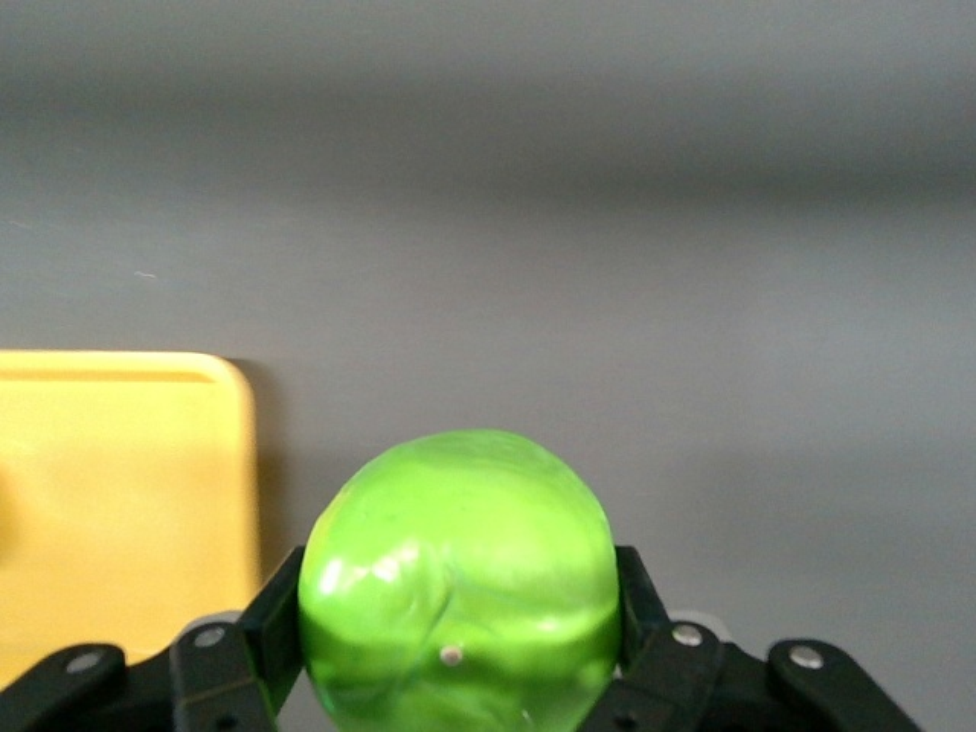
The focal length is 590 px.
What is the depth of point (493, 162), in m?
0.432
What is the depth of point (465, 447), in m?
0.135
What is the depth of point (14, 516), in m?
0.462
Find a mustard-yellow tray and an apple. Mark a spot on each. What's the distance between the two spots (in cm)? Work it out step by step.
Mustard-yellow tray: pixel (130, 504), depth ≈ 45.7 cm
Apple: pixel (459, 598), depth ≈ 11.1 cm
Offset in the image plane ≈ 28.3 cm
Depth offset = 45.7 − 11.1 = 34.6 cm
Straight-line distance = √(offset in the image plane² + depth offset²) = √(28.3² + 34.6²) = 44.7 cm
